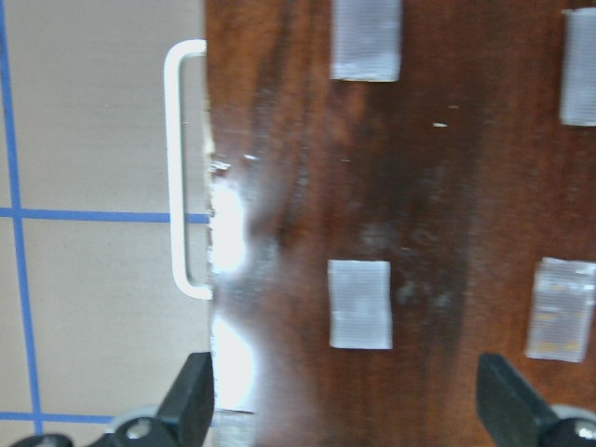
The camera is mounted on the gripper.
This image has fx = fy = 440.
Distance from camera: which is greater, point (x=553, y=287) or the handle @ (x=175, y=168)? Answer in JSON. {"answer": "handle @ (x=175, y=168)"}
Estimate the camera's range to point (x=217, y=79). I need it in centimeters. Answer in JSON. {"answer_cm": 22.6}
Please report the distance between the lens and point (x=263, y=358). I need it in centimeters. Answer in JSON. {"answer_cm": 25.4}
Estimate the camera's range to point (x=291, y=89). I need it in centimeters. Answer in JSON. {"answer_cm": 22.6}
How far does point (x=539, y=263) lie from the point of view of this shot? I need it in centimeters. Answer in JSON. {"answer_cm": 24.3}
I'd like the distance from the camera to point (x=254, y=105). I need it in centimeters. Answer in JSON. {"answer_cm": 22.8}
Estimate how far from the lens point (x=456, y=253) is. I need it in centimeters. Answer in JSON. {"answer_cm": 24.2}
